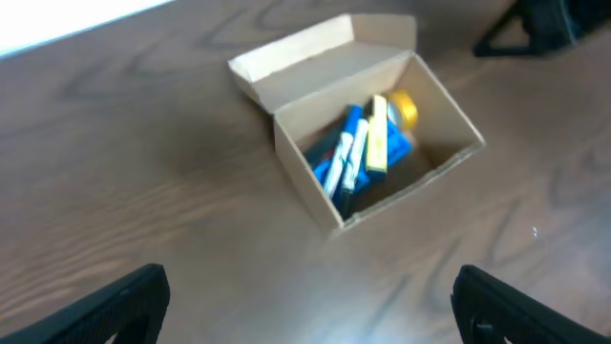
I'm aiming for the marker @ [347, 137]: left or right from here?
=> right
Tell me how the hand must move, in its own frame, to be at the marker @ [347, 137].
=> right: 1.9 inches, down: 2.3 inches, forward: 11.6 inches
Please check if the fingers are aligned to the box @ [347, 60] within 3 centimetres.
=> no
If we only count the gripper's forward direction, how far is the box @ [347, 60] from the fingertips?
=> 14.2 inches
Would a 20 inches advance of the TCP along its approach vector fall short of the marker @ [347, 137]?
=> no
